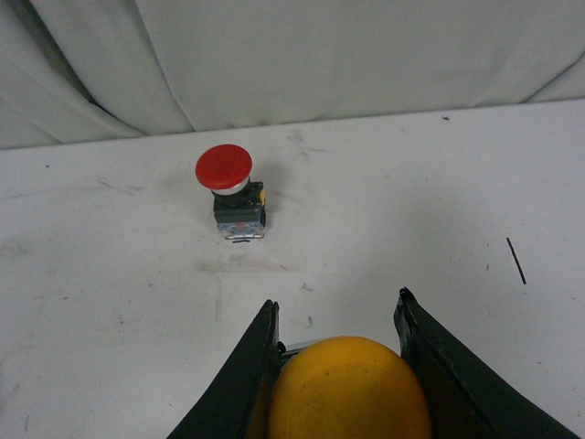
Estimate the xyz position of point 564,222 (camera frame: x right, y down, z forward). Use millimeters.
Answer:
(211, -1, 281)

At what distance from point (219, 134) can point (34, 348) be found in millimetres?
237

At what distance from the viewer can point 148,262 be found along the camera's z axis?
0.293 meters

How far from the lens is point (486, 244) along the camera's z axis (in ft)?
0.906

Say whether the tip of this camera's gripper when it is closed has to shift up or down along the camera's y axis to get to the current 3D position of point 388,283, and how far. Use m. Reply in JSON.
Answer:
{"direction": "down", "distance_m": 0.021}

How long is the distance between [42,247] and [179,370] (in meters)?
0.173

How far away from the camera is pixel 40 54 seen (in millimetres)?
264

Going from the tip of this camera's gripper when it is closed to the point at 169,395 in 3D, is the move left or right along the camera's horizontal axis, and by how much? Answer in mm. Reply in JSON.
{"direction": "left", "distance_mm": 89}

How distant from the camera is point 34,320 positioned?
27.4cm

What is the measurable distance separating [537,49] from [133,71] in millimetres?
328

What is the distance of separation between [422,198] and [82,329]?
0.284 metres

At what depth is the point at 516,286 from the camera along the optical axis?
0.841 ft

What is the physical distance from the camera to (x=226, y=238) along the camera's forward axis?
295 mm

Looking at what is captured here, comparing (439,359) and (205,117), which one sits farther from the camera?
(205,117)

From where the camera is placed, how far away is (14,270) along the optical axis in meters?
0.300

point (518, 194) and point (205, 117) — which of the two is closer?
point (518, 194)

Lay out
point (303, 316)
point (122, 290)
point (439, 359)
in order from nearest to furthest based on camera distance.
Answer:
point (439, 359) → point (303, 316) → point (122, 290)

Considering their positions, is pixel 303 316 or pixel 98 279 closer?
pixel 303 316

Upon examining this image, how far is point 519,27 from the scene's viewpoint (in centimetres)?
27.4

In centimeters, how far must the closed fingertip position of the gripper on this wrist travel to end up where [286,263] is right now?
18.1

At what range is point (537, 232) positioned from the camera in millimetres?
278

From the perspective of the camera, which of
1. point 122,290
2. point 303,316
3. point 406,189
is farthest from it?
point 406,189

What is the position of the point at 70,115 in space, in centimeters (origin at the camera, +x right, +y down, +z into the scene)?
(-20.4, -10.0, 33.1)

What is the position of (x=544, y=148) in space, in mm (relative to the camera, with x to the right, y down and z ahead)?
(225, -68, 322)

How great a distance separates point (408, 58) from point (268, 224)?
17.6 centimetres

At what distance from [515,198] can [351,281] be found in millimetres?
156

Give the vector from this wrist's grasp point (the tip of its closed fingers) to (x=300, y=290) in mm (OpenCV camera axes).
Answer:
(-3, 26, 168)
